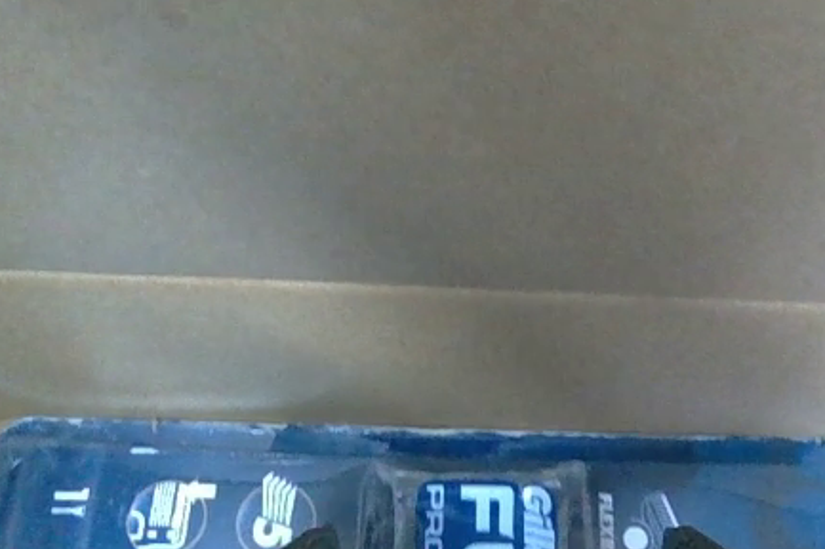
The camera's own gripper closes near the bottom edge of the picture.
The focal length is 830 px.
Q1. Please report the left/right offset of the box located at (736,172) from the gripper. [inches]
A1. 1.0 to the right

